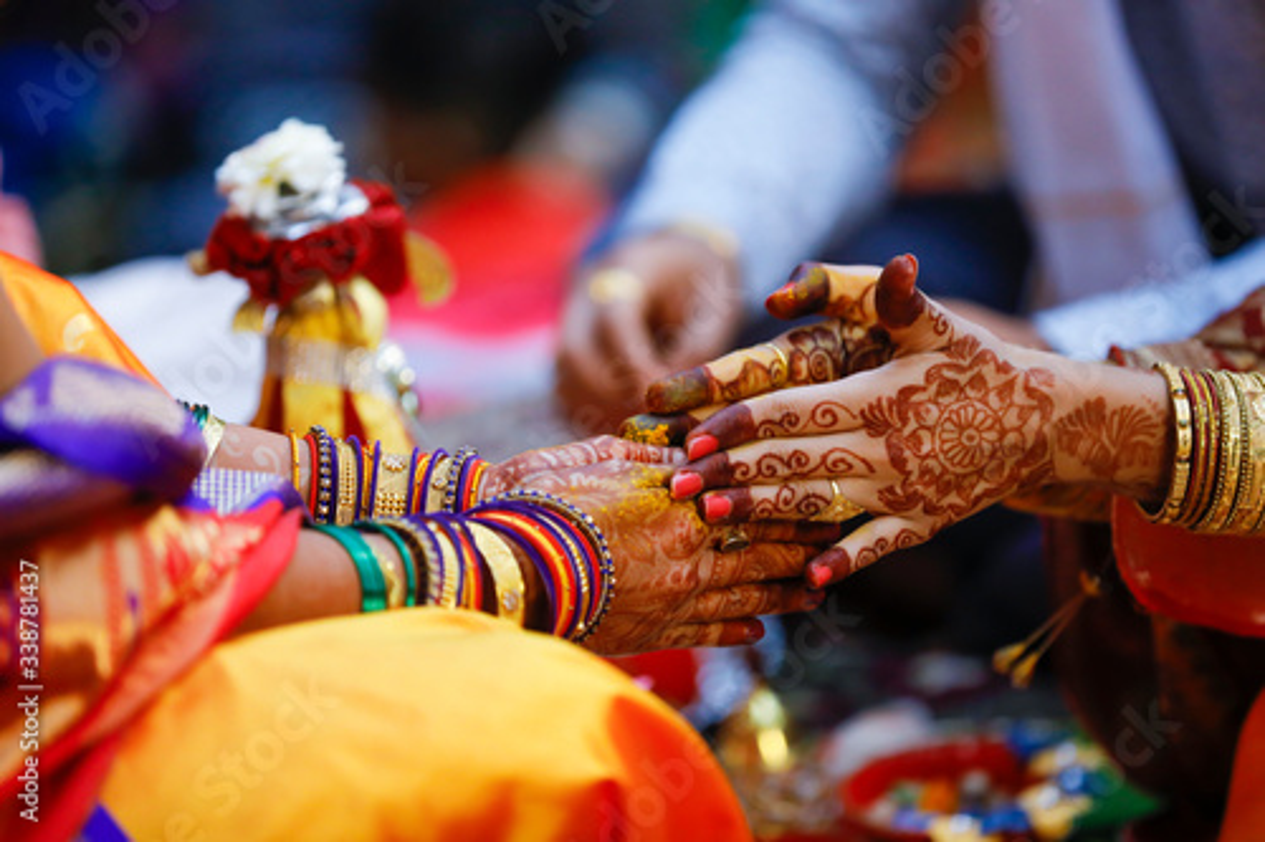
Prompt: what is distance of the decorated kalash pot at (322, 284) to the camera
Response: Its depth is about 100.8 centimetres.

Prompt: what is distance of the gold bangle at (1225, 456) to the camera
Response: Its depth is about 85.0 centimetres.

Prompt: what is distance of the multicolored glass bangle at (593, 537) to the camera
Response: Its depth is about 80.1 centimetres.

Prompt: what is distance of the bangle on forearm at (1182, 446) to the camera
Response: Its depth is about 85.4 centimetres.

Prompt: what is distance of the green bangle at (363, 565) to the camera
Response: Its depth is about 73.4 centimetres.

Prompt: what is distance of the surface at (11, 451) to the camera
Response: Its depth is about 65.4 centimetres.

